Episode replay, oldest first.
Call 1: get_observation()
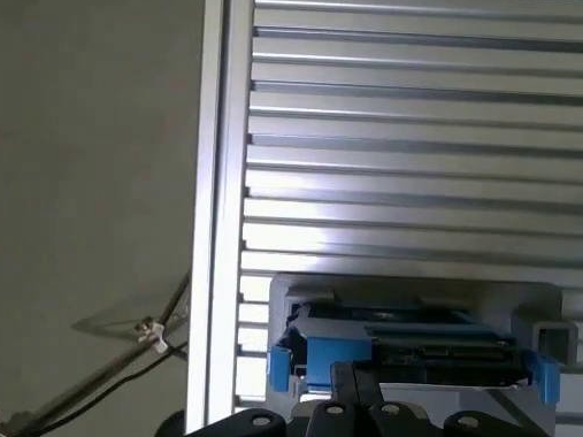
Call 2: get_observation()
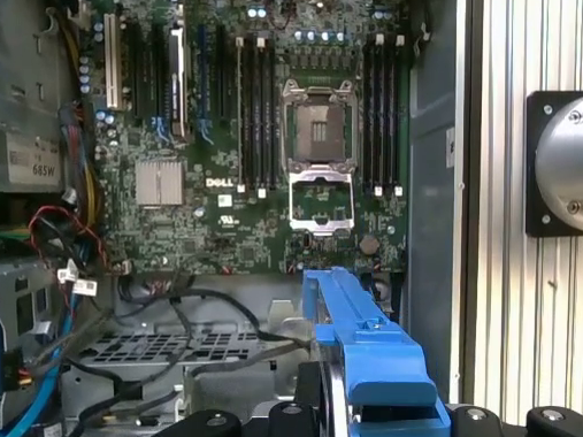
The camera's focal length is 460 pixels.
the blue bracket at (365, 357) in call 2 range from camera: 4.5 inches
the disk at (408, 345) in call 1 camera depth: 7.5 inches
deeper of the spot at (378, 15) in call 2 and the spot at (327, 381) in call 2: the spot at (378, 15) in call 2
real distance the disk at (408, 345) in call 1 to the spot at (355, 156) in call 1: 7.4 inches
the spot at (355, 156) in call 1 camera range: 13.8 inches
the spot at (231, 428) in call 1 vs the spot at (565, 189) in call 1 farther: the spot at (565, 189) in call 1
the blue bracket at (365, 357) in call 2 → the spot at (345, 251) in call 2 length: 14.2 inches
